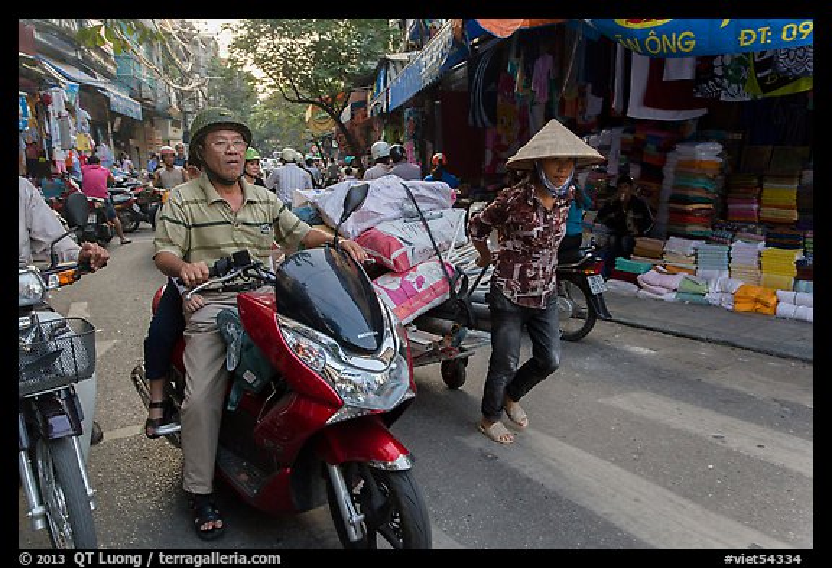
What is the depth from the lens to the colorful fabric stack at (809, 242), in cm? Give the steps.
Edges: (808, 230), (808, 257)
True size across the view ≈ 28.4 cm
Apparent size = 257 - 230 = 27 px
Focal length ≈ 610 px
Depth = focal length × true size / apparent size = 610 × 28.4 / 27 = 641.6 cm
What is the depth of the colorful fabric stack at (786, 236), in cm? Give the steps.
Edges: (764, 236), (803, 238)
True size across the view ≈ 40.8 cm
Apparent size = √((803 - 764)² + (238 - 236)²) = 39 px
Depth = focal length × true size / apparent size = 610 × 40.8 / 39 = 638.2 cm
